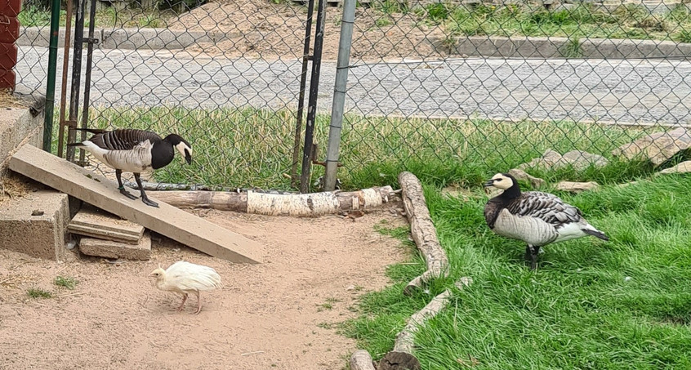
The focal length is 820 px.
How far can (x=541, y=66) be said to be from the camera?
11727 millimetres

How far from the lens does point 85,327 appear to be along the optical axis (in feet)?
13.3

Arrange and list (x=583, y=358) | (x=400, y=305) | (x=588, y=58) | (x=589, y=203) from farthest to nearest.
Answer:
(x=588, y=58), (x=589, y=203), (x=400, y=305), (x=583, y=358)

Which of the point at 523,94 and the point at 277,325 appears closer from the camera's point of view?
the point at 277,325

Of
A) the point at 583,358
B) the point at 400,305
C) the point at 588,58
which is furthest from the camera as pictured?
the point at 588,58

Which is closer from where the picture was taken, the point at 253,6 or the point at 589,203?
the point at 589,203

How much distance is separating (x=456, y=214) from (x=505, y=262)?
85 cm

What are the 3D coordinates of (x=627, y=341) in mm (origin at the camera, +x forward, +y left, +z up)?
(3775, -1303, -720)

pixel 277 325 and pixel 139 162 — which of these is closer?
pixel 277 325

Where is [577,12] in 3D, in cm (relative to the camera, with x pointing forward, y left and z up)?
(1352, -384, 285)

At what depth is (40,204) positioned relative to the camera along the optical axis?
484cm

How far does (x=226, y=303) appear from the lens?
14.8ft

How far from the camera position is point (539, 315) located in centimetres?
416

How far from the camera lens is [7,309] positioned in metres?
4.14

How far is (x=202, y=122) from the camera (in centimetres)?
715

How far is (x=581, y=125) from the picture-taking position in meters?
7.59

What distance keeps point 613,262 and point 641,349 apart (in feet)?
3.76

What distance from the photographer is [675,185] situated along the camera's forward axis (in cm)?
594

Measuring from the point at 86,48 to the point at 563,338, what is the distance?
9442 millimetres

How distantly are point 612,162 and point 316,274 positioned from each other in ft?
9.22

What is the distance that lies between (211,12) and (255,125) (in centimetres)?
731

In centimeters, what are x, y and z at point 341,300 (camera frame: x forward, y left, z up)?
(455, 3, -64)

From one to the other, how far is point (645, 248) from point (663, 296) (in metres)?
0.73
